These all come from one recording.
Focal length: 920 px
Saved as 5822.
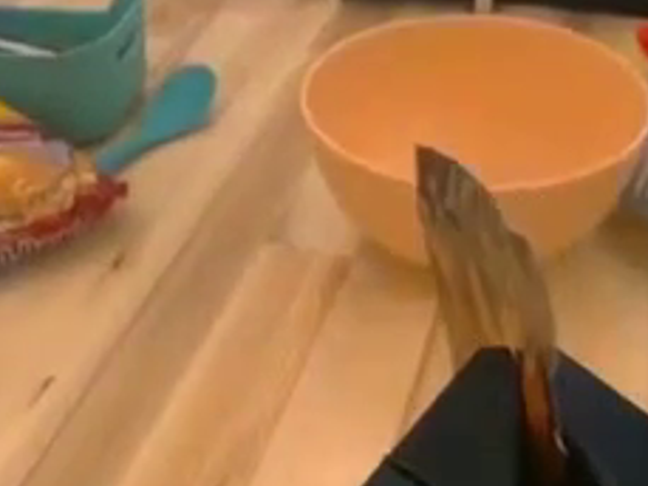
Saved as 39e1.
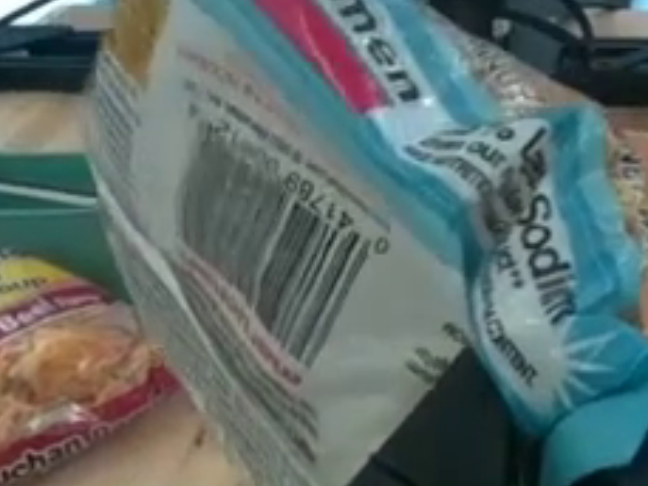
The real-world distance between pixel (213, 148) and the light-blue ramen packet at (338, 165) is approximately 2.4 centimeters.
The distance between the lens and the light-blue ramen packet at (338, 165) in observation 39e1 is 10.5 centimeters.
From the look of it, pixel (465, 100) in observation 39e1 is 10.1 centimeters from the camera.
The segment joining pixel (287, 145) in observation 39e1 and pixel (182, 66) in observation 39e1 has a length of 2.3 centimeters.
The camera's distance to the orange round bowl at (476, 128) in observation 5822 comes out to 45.0 centimeters.
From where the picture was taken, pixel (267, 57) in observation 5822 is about 58.3 centimeters away.
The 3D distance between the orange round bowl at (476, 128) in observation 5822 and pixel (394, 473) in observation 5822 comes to 39.1 centimeters.
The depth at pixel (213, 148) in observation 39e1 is 12.3 centimeters.
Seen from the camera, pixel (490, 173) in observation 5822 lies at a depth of 45.1 centimeters.
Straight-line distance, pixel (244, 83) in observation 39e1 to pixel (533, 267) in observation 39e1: 4.6 centimeters.
